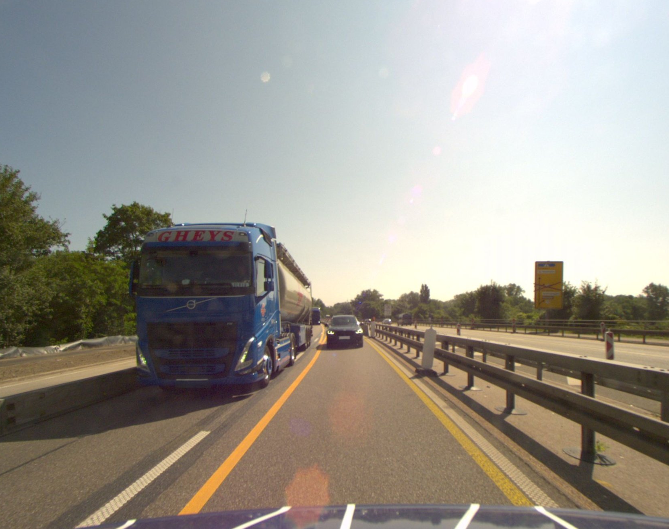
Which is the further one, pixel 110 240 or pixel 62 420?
pixel 110 240

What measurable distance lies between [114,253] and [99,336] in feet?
24.3

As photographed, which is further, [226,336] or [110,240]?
[110,240]

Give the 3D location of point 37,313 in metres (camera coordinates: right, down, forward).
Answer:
(-14.70, 2.51, 18.81)

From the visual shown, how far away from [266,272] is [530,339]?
2304 centimetres

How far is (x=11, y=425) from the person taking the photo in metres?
5.26

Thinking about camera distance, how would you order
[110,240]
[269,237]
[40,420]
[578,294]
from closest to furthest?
[40,420], [269,237], [110,240], [578,294]

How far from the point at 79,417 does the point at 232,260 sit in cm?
396

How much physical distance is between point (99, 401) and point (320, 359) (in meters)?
8.50

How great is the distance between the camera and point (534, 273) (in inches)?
1525

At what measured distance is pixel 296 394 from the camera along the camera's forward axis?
7.79 meters

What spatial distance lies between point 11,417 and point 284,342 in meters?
6.92

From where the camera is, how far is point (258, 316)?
7556mm

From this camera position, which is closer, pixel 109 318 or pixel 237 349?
pixel 237 349

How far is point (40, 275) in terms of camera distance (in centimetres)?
1901

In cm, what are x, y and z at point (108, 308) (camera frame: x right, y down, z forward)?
(-1502, 306, 2513)

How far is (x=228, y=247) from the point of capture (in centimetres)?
758

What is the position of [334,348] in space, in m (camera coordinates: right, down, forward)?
(0.04, 4.43, 18.83)

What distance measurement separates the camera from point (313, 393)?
26.0 feet

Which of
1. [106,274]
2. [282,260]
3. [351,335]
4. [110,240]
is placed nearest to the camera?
[282,260]

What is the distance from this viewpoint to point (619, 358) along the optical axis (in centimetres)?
1408

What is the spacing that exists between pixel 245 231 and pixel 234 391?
12.1 feet

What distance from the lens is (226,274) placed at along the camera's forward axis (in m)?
9.32
